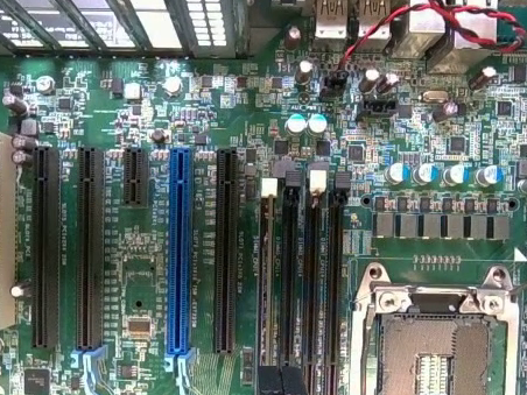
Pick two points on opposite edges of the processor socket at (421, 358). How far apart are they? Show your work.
Actual span: about 7.7 cm
Edges: (349, 357), (517, 360)
Span in pixels = sqrt((517 - 349)^2 + (360 - 357)^2) = 168 px
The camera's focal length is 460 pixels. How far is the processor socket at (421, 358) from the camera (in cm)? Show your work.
Distance from the camera = focal length * actual span / span in pixels = 460 * 7.7 / 168 = 21.1 cm
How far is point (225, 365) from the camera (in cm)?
21.0
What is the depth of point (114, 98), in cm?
20.8
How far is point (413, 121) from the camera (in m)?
0.21
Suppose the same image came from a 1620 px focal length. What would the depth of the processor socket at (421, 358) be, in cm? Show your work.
Distance from the camera = focal length * actual span / span in pixels = 1620 * 7.7 / 168 = 74.2 cm
